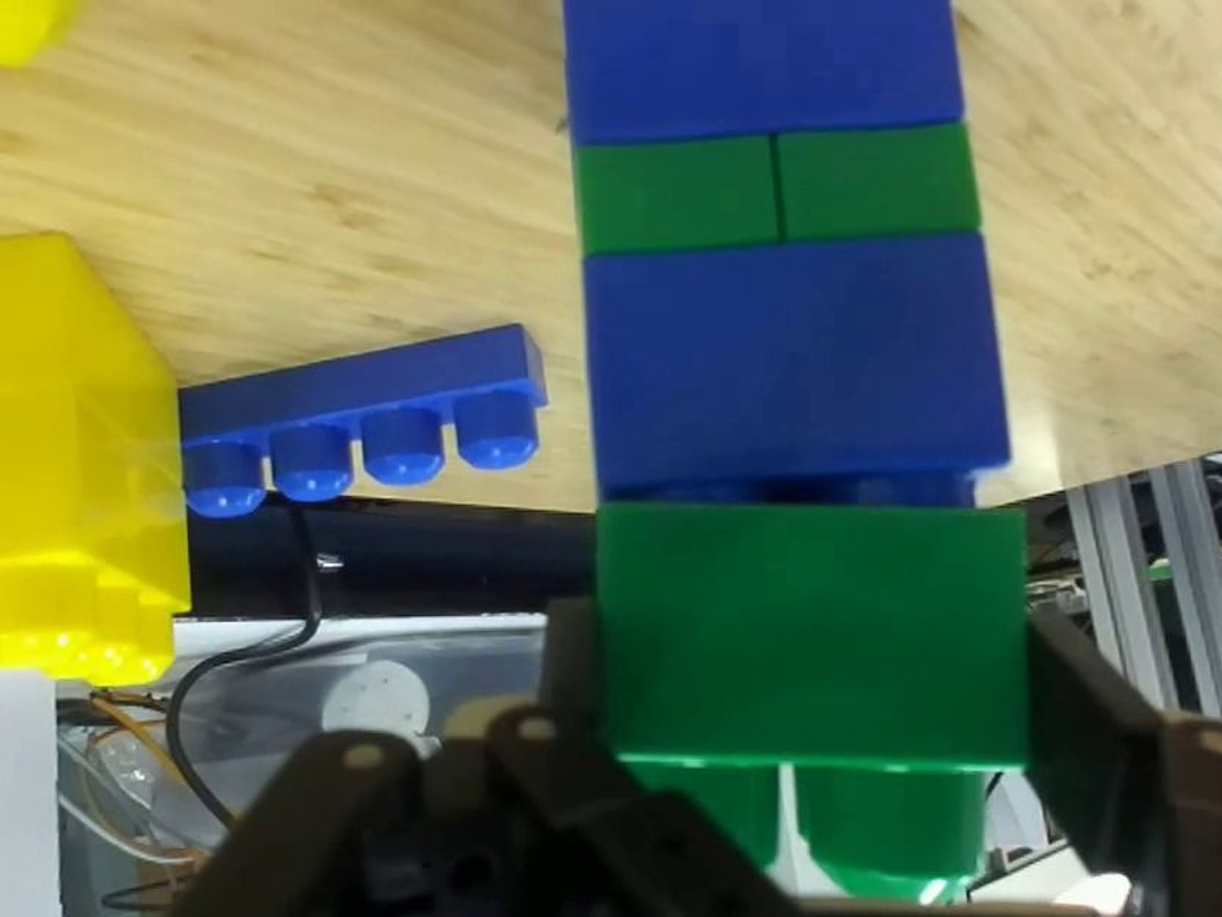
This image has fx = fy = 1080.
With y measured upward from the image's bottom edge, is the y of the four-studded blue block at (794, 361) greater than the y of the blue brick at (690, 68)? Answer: No.
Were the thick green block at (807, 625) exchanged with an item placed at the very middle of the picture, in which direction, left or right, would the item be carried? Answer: Right.
